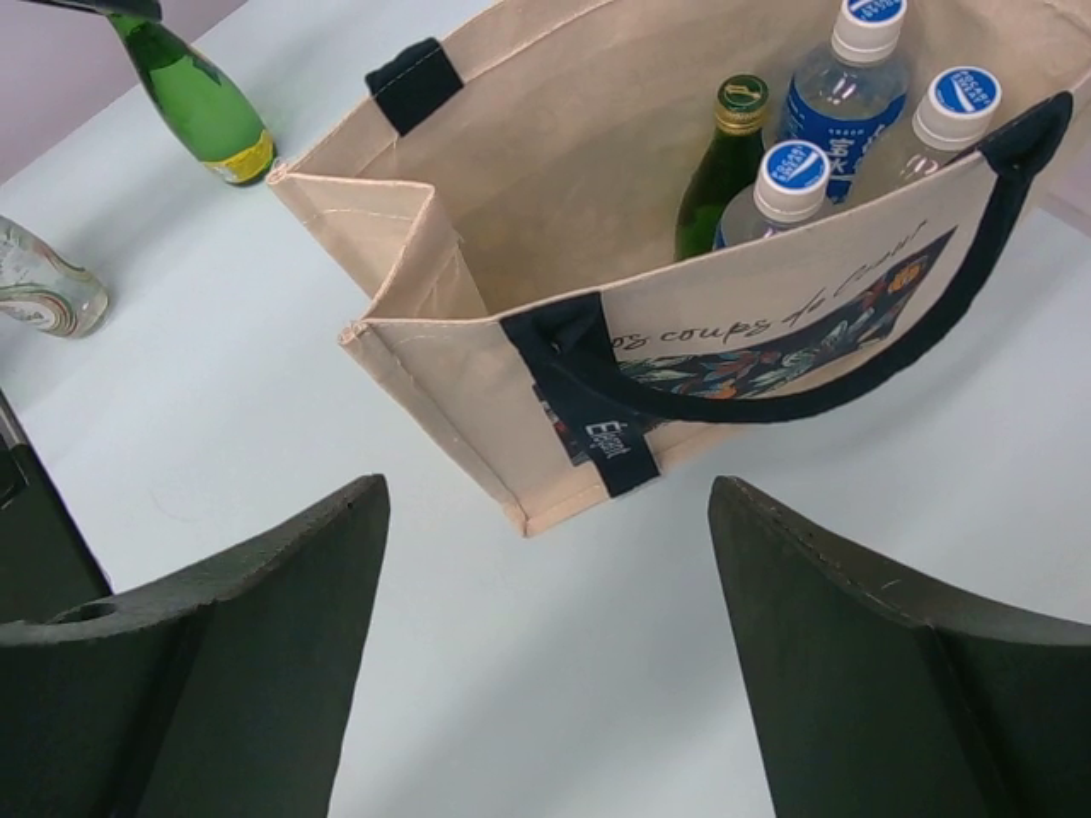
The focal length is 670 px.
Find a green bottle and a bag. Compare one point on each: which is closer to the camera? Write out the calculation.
Green bottle: pixel (202, 106), depth ≈ 53.9 cm
Bag: pixel (498, 196), depth ≈ 37.7 cm
Comparison: 37.7 < 53.9
Closer to the camera: bag
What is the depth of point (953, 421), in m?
0.438
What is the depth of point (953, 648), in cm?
6.0
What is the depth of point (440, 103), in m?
0.303
